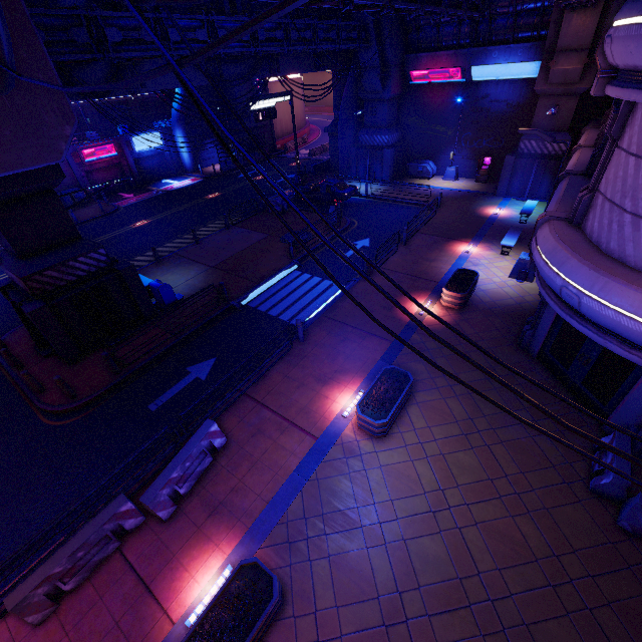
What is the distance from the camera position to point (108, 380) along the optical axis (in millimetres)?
12180

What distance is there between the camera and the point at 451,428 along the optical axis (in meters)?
9.54

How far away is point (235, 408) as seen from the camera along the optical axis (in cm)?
1071

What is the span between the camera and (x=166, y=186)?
34.6 meters

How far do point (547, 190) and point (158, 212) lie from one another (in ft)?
99.5

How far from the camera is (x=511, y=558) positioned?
7020 mm

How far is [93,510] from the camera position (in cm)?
790

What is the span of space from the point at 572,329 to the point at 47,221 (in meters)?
18.3

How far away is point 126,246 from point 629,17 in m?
25.6

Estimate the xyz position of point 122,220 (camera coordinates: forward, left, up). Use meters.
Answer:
(27.00, 16.66, 8.48)

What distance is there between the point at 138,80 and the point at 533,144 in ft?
88.4

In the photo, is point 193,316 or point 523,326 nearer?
point 523,326

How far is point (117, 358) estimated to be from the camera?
40.3 feet

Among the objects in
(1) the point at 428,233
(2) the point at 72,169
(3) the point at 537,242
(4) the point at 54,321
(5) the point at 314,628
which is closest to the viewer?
(5) the point at 314,628

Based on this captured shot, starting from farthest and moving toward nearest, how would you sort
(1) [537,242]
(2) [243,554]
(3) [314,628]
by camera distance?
(1) [537,242] > (2) [243,554] > (3) [314,628]

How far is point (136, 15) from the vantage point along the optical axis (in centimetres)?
212

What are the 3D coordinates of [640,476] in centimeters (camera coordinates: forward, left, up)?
(810, -806, -394)

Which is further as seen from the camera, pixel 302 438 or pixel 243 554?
pixel 302 438

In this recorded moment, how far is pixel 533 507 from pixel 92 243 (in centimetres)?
1709

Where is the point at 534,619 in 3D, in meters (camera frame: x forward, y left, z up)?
(6.25, -4.15, -5.81)

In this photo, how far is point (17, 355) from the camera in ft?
45.2

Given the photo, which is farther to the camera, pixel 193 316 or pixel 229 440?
pixel 193 316

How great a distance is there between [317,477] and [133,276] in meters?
11.4
